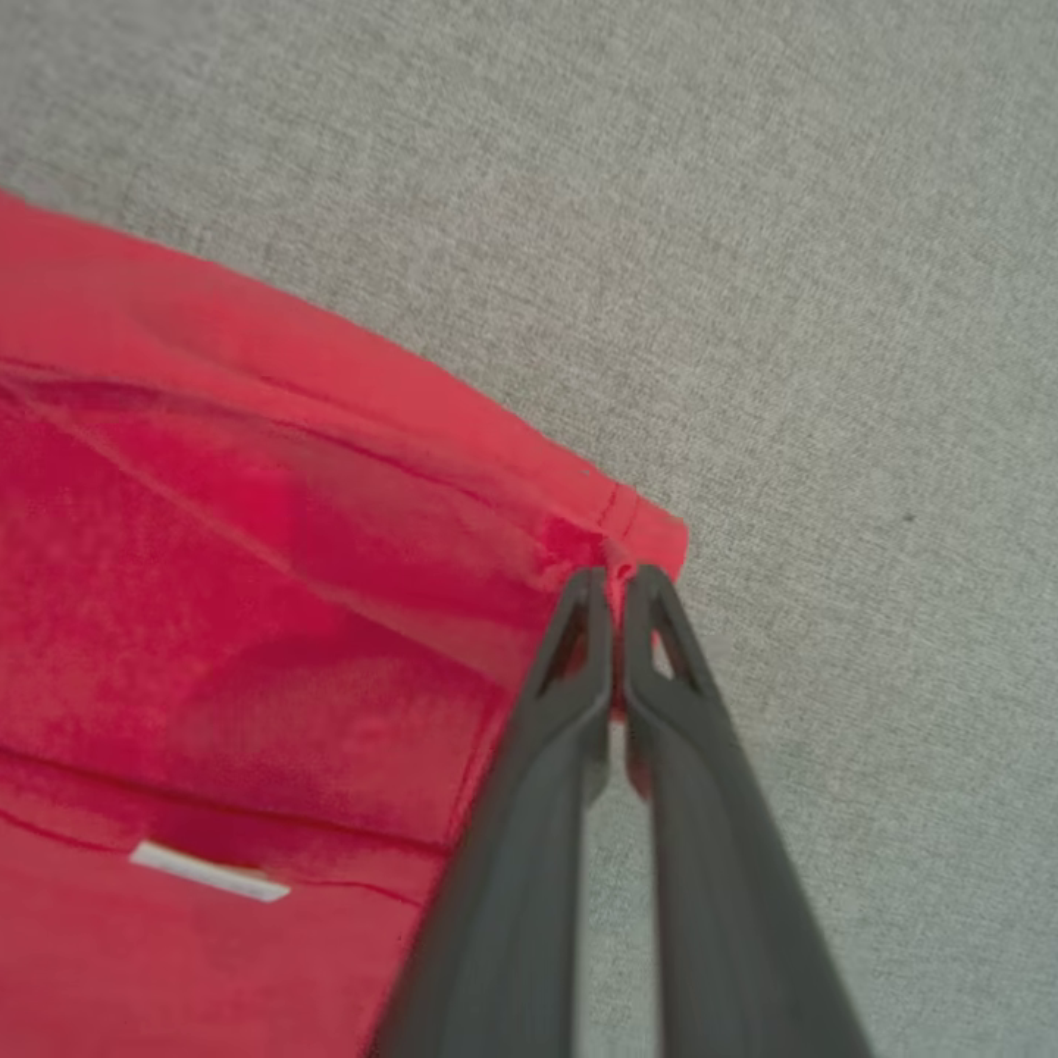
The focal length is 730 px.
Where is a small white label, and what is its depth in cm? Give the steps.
Location: (232, 879)
Edge pixels: (135, 850), (287, 893)
Span in pixels = sqrt((287 - 135)**2 + (893 - 850)**2) = 158 px
Physical span ~ 3.1 cm
Depth = focal length * physical span / span in pixels = 730 * 3.1 / 158 = 14.3 cm
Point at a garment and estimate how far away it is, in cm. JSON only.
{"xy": [115, 556], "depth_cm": 13.9}
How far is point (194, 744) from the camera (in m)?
0.146
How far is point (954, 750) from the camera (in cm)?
20.1
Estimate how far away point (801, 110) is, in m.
0.175
